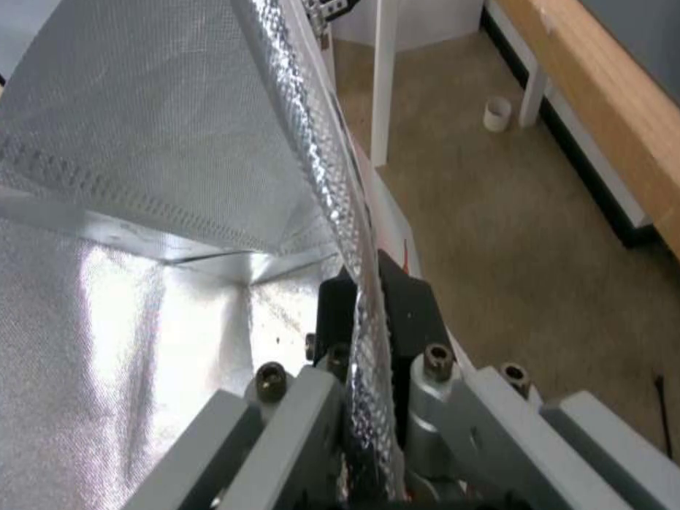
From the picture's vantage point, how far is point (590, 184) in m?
1.061

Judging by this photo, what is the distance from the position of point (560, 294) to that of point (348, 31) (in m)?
1.110

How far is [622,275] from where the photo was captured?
0.943m

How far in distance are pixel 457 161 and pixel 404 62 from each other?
449 millimetres

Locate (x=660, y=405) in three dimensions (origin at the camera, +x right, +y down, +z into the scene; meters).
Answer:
(0.725, 0.255, 0.796)

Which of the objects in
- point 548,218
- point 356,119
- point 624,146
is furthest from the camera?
point 356,119

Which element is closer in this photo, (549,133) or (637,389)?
(637,389)

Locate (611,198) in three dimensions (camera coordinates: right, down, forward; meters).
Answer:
(0.768, -0.120, 0.996)

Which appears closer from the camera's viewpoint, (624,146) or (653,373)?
(624,146)

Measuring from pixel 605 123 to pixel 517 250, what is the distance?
0.881 metres

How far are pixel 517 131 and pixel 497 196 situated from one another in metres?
0.240

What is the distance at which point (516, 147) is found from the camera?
1.174 m

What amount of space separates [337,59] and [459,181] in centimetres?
67.6

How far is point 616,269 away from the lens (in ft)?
3.119

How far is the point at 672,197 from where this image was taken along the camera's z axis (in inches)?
6.65

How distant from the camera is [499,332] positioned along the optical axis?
90.3 centimetres

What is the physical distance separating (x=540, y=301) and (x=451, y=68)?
30.93 inches

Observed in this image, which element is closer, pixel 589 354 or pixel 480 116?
pixel 589 354

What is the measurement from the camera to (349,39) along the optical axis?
1510mm

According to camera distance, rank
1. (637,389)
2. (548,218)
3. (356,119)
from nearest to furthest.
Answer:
(637,389) → (548,218) → (356,119)

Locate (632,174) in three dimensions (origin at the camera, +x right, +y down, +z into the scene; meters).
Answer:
(0.154, -0.032, 0.185)

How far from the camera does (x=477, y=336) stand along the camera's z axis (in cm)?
90.3

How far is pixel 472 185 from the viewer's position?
1.122 m
